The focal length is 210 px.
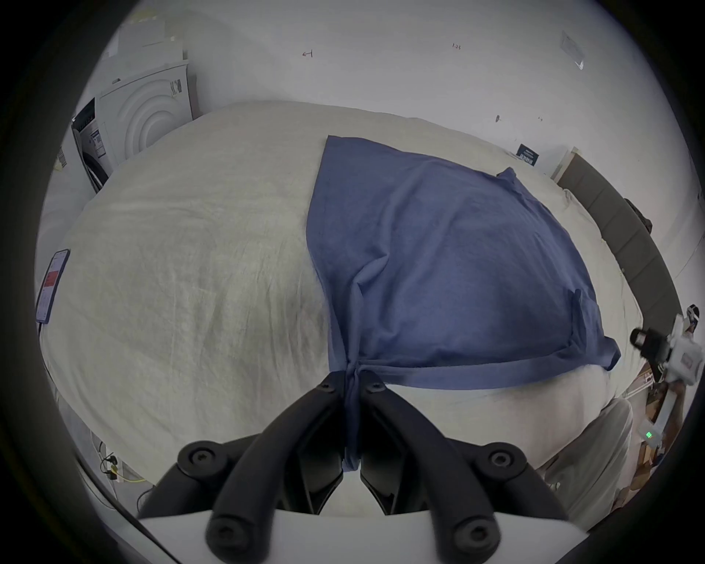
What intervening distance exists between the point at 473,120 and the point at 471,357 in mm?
1180

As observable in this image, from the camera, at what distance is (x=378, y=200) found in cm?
27.4

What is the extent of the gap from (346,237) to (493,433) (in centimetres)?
27.2

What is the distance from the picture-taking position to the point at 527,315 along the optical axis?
211 millimetres

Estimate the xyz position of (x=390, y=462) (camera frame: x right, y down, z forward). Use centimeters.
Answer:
(1.4, 7.0, 6.0)

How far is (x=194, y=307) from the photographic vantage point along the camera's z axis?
16.0 centimetres

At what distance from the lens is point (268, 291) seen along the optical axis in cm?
18.4

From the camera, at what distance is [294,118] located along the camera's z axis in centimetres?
48.2

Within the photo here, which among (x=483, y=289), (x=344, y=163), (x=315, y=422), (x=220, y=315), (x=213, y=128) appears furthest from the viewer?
(x=213, y=128)

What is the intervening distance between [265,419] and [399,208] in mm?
281

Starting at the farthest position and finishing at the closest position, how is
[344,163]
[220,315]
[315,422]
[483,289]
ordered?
[344,163]
[483,289]
[220,315]
[315,422]

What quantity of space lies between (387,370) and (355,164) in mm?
326

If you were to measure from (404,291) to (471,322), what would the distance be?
8.4 centimetres

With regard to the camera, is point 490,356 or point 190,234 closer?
point 490,356

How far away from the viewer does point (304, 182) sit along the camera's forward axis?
0.280 meters

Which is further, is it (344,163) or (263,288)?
(344,163)

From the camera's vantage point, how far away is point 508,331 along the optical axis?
198 millimetres

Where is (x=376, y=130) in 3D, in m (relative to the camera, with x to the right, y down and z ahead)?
(0.067, -0.425, 0.481)

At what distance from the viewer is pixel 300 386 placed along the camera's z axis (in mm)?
146

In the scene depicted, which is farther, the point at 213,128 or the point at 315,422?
the point at 213,128

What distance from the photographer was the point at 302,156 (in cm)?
32.6

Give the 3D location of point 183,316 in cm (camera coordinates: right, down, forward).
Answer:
(-16.1, 3.2, 15.4)

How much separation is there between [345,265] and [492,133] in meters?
1.236
